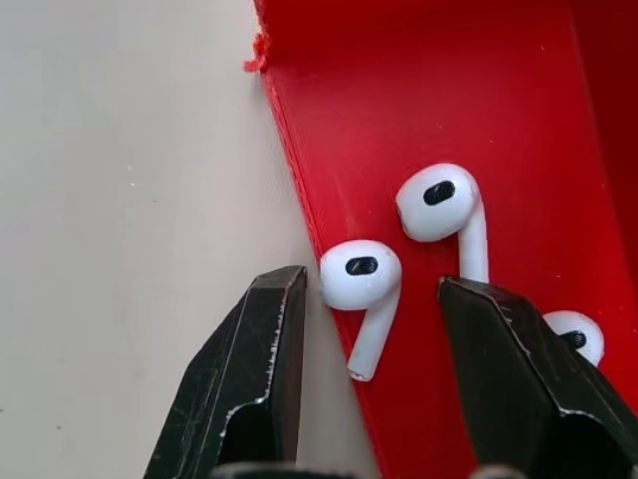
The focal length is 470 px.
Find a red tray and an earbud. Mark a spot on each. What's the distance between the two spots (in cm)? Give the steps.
Red tray: at (561, 86), depth: about 10.8 cm
Earbud: at (360, 270), depth: about 9.6 cm
Offset in the image plane: about 6.3 cm
Depth offset = 10.8 - 9.6 = 1.2 cm
Total distance = sqrt(offset in the image plane^2 + depth offset^2) = sqrt(6.3^2 + 1.2^2) = 6.4 cm
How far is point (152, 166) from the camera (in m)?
0.104
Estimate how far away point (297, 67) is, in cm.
10.4
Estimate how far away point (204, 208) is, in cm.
10.5
